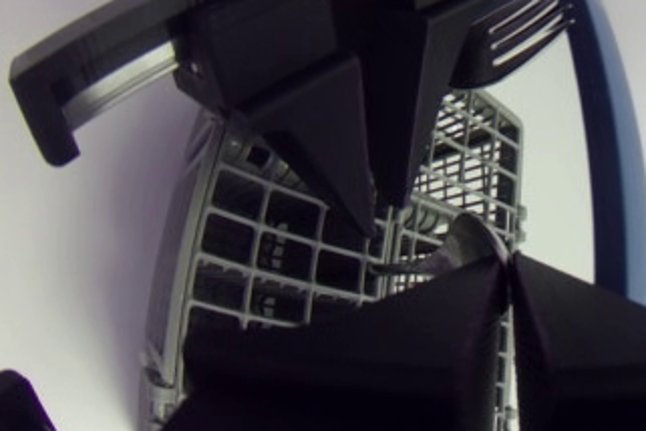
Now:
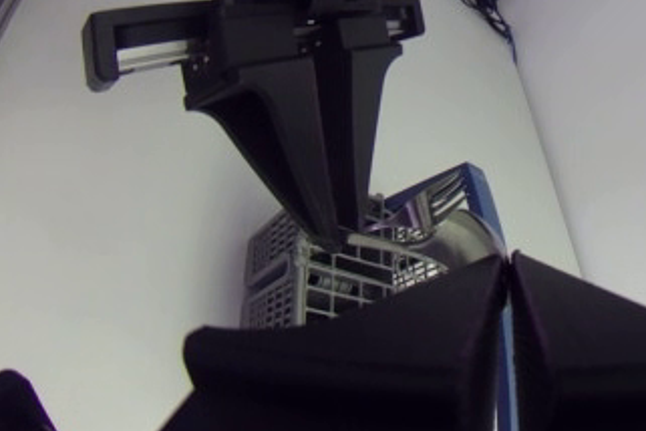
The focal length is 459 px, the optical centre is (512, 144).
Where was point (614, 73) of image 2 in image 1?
out of view
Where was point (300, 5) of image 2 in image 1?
moved
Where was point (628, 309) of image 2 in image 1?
on the gripper
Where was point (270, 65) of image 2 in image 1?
moved
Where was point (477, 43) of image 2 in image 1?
out of view
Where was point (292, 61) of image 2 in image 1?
moved
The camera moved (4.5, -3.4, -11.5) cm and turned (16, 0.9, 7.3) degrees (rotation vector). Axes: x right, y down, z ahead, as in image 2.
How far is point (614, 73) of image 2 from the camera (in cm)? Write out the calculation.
Same point in image 1: out of view, so can't triangulate
Estimated depth ≈ 88.2 cm
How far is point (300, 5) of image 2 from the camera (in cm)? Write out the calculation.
Same point in image 1: it moved, so can't triangulate
Estimated depth ≈ 14.5 cm
